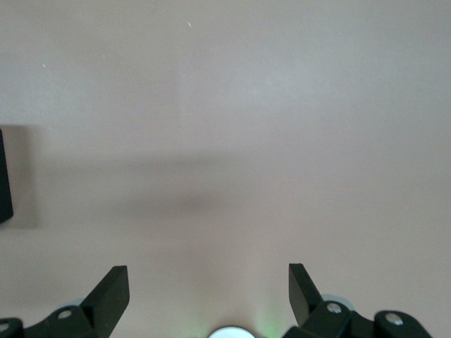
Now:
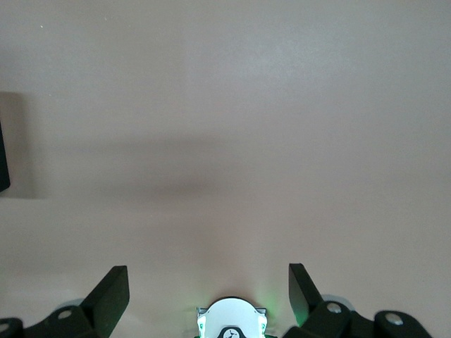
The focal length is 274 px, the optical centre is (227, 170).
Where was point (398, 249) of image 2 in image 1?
[399, 273]
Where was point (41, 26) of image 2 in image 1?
[44, 65]
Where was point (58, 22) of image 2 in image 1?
[60, 61]
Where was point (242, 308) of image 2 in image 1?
[242, 336]
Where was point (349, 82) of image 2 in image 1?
[339, 109]
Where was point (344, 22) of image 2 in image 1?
[331, 54]
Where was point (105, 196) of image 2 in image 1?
[103, 224]
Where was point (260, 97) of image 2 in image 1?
[252, 125]
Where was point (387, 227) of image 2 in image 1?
[385, 250]
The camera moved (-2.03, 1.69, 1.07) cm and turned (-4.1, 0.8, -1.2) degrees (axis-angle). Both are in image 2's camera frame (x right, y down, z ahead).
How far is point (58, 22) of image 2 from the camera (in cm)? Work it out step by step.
In image 1: (60, 61)
Lens distortion: small
Without the rotation = (60, 61) rotated by (4.1, -0.8, 1.2) degrees = (52, 33)
Shift in y = 33 - 22 = 11 px
Pixels from centre = 33 - 170 = -137 px
Depth = (focal length · move down - pixels from centre · move ahead) / shift = (274 · 1.69 - (-137) · 1.07) / 11 = (463.06 - (-146.59)) / 11 = 609.65 / 11 = 55.4 cm
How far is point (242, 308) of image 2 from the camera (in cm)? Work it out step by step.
In image 1: (242, 336)
Lens distortion: small
Without the rotation = (242, 336) rotated by (4.1, -0.8, 1.2) degrees = (235, 310)
Shift in x = 235 - 242 = -7 px, too small to triangulate
Estimated depth ≈ 71.3 cm
